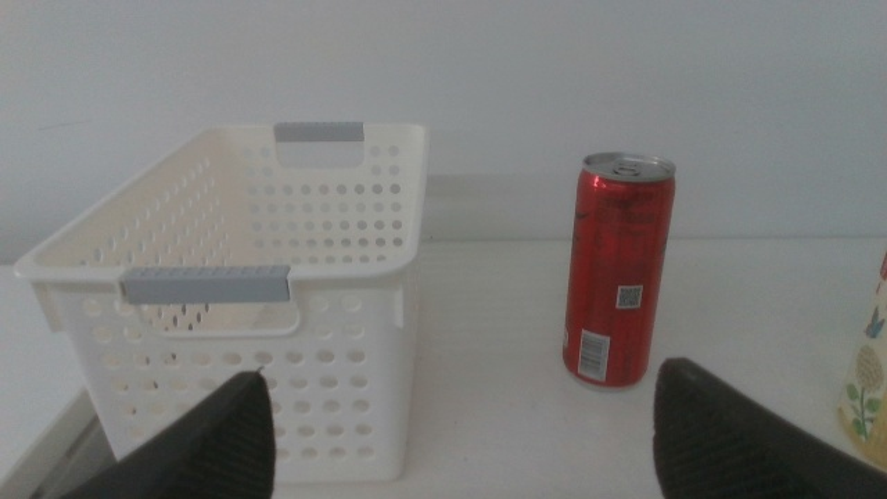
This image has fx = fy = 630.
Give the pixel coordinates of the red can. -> <620, 270>
